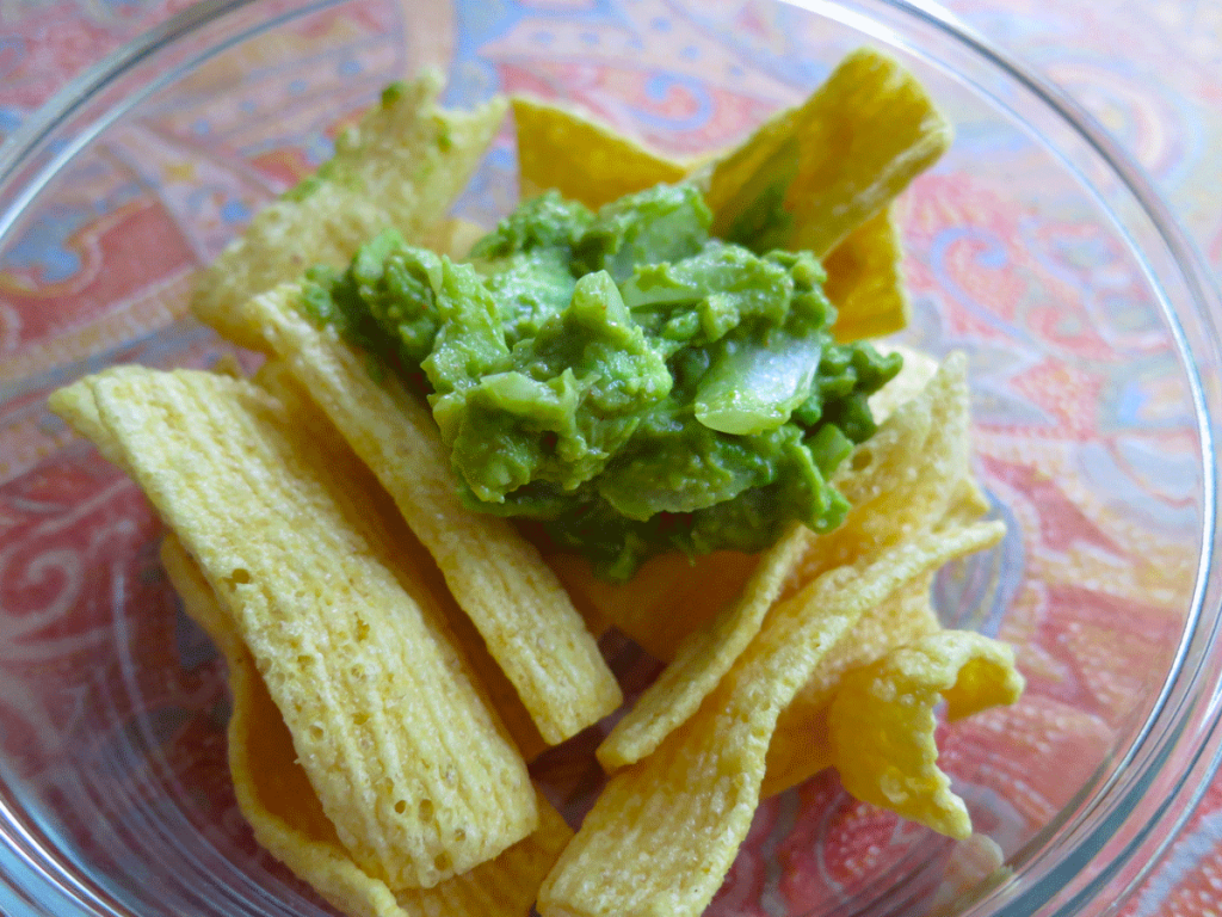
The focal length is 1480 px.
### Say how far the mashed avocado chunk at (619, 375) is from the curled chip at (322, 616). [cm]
3.2 cm

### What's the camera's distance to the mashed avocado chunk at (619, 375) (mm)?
124 mm

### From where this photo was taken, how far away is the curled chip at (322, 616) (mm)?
125 mm

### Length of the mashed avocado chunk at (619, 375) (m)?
0.052 m

